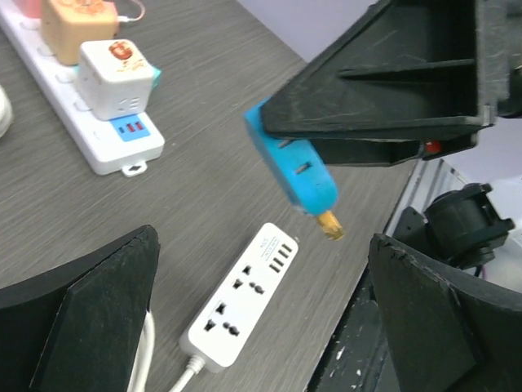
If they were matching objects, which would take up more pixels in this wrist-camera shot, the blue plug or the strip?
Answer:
the blue plug
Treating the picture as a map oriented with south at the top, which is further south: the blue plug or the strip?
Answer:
the blue plug
